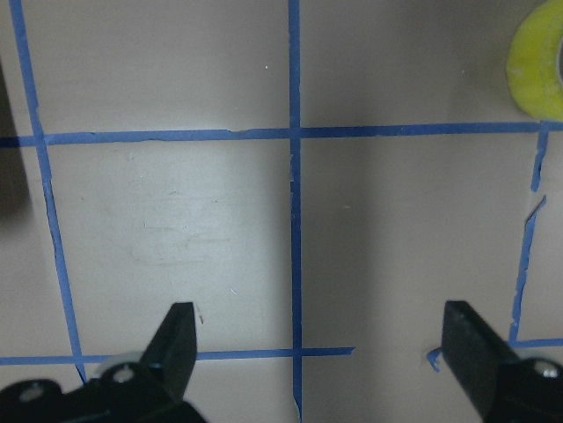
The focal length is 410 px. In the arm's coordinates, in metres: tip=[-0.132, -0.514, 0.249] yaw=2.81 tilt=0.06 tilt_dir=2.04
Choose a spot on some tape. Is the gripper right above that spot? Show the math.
Tape: pixel (534, 56)
Going straight down, the gripper lands at: (294, 186)
Gap right in the picture ≈ 0.196 m
Gap up in the picture ≈ 0.113 m
Picture right, in the arm's axes = (cos(yaw), sin(yaw)) = (cos(2.81), sin(2.81)) = (-0.946, 0.326)
Picture up, in the arm's axes = (-sin(yaw), cos(yaw)) = (-0.326, -0.946)
Move = gap right * picture right + gap up * picture up = 0.196 * (-0.946, 0.326) + 0.113 * (-0.326, -0.946) = (-0.222, -0.043) m
Goal = tip + move = (-0.132, -0.514) + (-0.222, -0.043) = (-0.354, -0.557) m
Length of the move = sqrt((-0.222)^2 + (-0.043)^2) = 0.226 m
Lined up (within 0.02 m)? 0.226 >= 0.02, so no
